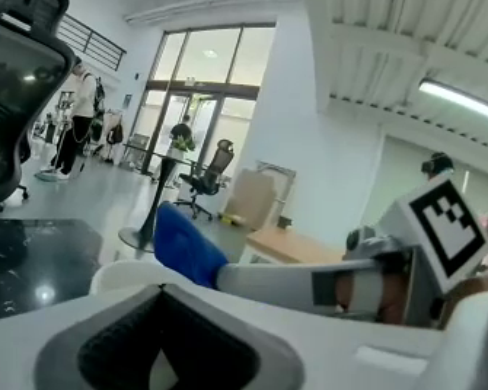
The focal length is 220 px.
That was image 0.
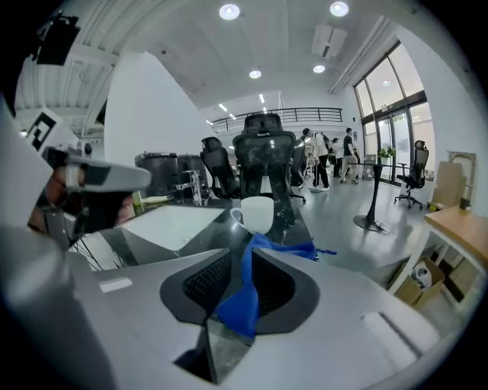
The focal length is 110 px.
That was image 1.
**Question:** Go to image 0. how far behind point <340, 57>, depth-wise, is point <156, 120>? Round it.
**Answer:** 7 feet

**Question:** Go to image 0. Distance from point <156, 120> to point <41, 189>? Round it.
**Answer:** 12 feet

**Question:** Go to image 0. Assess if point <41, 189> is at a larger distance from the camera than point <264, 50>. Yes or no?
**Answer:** No

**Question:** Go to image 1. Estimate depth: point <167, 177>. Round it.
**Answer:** 5 feet

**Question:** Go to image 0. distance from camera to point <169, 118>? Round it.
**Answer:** 16 feet

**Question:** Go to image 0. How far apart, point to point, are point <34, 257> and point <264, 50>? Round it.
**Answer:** 18 feet

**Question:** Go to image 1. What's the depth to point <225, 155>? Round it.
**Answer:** 4 feet

